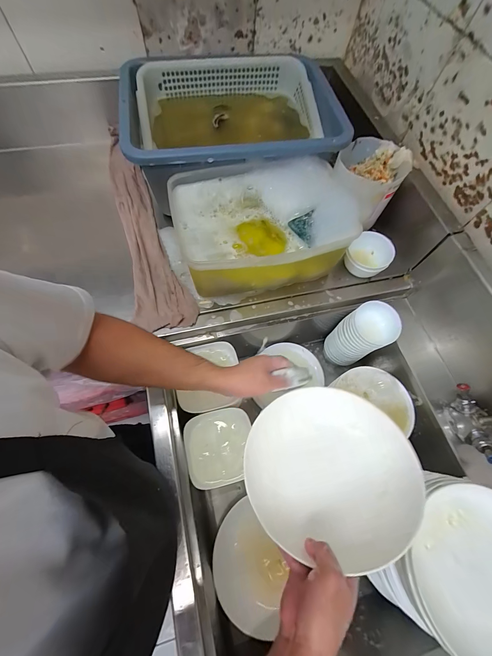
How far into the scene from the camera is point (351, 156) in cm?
64.6

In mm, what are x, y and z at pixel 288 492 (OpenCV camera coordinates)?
(66, 253, 409)

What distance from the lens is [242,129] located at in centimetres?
77.0

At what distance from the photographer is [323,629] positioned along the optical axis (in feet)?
0.887

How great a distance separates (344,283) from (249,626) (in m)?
0.766

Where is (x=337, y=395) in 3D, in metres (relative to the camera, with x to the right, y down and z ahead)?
(0.170, 0.125, 0.490)

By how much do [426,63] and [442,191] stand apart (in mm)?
279

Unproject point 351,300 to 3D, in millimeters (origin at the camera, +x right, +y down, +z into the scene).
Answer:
(260, -67, 654)

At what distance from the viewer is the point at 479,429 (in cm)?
52.2

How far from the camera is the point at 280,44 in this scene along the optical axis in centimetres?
78.2

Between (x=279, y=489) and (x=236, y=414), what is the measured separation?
0.684 feet

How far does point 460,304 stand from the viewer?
90.7cm

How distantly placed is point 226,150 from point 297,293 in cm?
34.2

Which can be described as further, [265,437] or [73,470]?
[265,437]

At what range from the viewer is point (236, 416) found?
0.597 m

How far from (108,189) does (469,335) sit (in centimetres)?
143.3

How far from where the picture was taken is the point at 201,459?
56.3cm

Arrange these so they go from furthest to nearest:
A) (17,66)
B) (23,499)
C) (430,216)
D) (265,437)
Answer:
(17,66)
(430,216)
(265,437)
(23,499)

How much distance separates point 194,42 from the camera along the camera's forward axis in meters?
0.740

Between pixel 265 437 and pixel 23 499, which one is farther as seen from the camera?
pixel 265 437

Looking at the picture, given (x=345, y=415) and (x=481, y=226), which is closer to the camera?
(x=345, y=415)

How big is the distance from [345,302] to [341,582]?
51.8 centimetres

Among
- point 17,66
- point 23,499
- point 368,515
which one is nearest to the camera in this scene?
point 23,499
